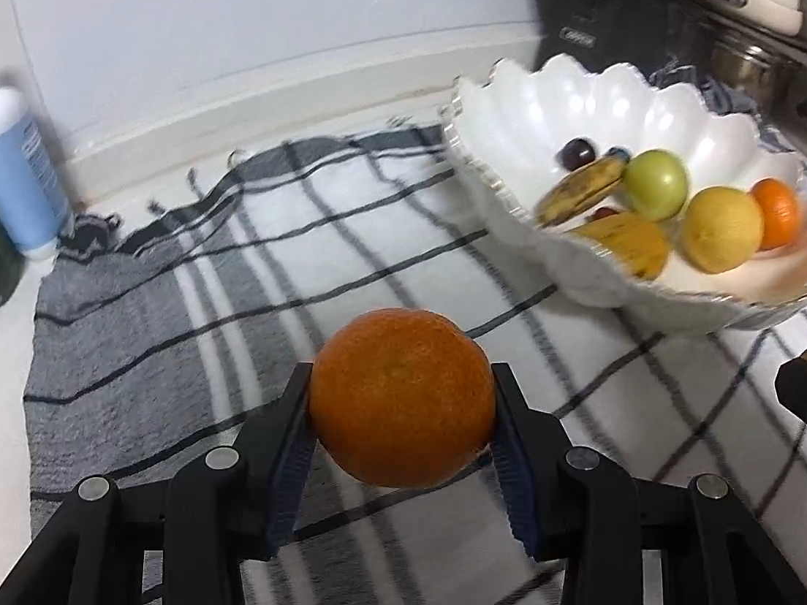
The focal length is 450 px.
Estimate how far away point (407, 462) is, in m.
0.09
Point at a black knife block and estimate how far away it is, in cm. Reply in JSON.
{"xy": [623, 25], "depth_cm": 37.7}
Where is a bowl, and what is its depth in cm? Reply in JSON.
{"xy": [506, 127], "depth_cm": 32.8}
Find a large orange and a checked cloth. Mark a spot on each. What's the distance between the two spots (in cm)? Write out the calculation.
Large orange: pixel (400, 391), depth ≈ 9.0 cm
Checked cloth: pixel (396, 599), depth ≈ 13.6 cm
Difference across the image ≈ 10.3 cm
Depth difference = 13.6 - 9.0 = 4.6 cm
Distance = sqrt(difference across the image^2 + depth difference^2) = sqrt(10.3^2 + 4.6^2) = 11.3 cm
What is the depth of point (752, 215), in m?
0.22
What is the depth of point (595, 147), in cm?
31.3
